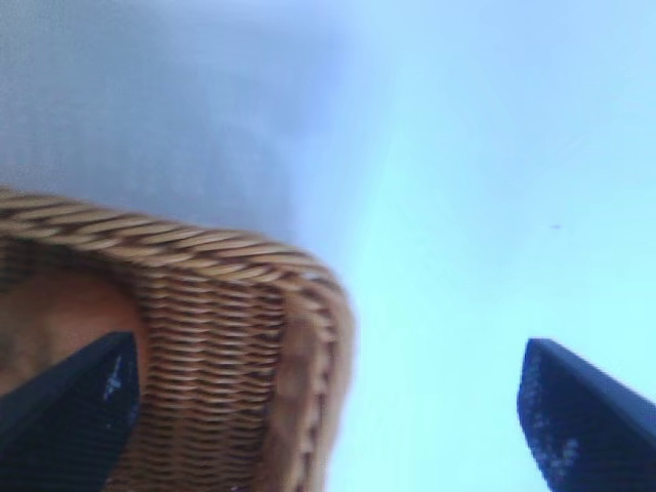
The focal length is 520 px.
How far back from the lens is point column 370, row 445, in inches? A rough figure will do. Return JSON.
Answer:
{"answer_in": 11}
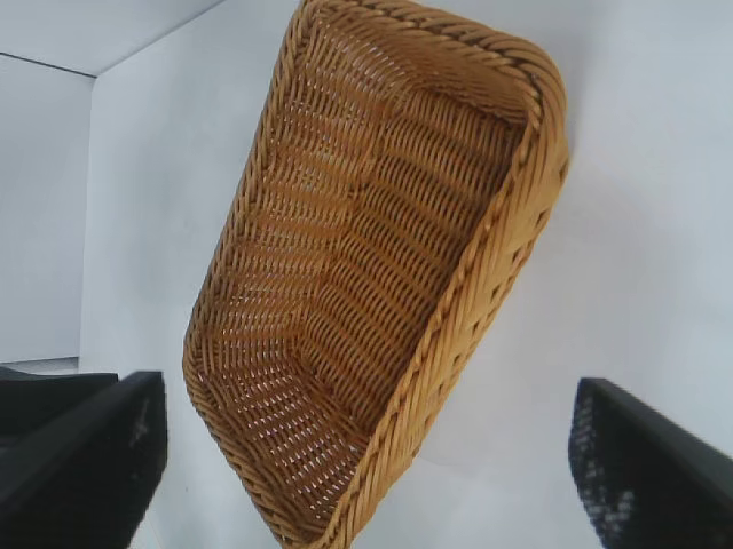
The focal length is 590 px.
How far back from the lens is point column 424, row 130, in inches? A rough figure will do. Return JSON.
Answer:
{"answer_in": 14}
